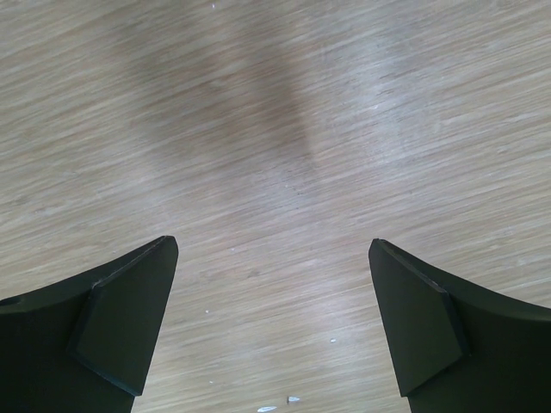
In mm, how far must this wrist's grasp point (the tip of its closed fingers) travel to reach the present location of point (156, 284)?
50

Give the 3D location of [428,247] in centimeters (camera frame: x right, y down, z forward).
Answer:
(10.3, 2.8, 22.8)

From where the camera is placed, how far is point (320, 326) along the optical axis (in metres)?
0.26

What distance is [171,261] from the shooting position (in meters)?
0.14

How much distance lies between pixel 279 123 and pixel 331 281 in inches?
4.67

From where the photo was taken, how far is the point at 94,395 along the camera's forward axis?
0.284 feet

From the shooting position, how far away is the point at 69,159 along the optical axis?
194 mm

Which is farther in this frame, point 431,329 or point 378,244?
point 378,244

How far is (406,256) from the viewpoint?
118mm

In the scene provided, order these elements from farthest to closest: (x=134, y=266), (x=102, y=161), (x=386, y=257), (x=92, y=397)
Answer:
(x=102, y=161), (x=386, y=257), (x=134, y=266), (x=92, y=397)

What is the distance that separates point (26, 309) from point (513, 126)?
23.3 cm

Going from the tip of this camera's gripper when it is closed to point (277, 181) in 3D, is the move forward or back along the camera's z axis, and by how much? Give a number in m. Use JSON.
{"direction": "forward", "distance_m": 0.054}

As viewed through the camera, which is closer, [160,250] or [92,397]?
[92,397]

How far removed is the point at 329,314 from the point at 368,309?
29 millimetres

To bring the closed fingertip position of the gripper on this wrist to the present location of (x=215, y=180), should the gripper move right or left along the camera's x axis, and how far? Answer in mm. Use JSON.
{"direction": "left", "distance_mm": 34}

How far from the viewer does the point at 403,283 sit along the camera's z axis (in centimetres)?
11.1

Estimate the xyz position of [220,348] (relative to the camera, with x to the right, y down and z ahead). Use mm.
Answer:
(-45, 113, 268)

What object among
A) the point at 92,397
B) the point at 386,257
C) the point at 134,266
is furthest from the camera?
the point at 386,257

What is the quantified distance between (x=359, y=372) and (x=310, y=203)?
171 mm

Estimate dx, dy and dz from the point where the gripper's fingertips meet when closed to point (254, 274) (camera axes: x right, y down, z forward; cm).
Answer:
(-1.3, 2.9, 8.6)

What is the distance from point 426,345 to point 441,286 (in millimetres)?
18

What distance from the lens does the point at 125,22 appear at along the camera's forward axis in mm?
163

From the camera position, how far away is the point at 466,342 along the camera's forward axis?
7.5cm

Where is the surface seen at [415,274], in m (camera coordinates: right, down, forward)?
(0.042, 0.021, 0.102)

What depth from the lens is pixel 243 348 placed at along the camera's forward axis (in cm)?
26.9

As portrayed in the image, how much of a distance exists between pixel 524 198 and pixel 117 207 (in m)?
0.26

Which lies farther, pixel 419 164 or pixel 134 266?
pixel 419 164
